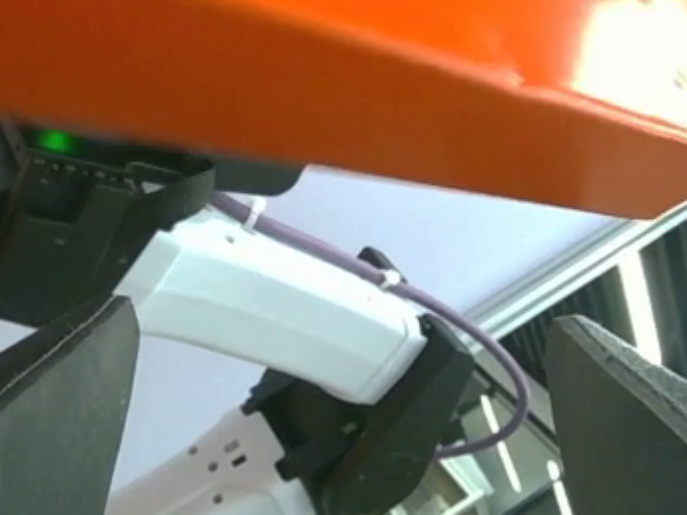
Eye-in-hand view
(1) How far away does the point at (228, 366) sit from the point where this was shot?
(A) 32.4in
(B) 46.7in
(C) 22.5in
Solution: (A)
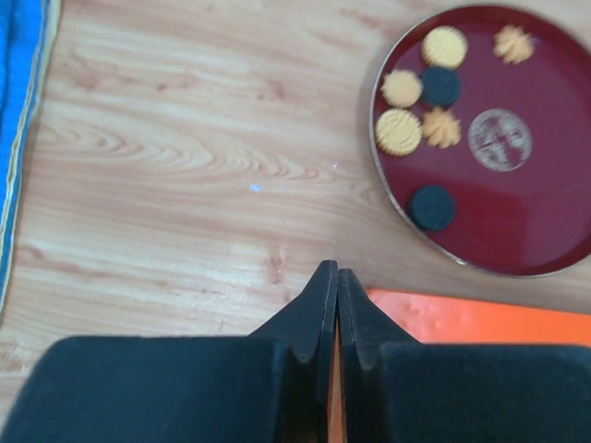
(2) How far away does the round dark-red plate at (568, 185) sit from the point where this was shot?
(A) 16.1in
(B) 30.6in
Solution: (A)
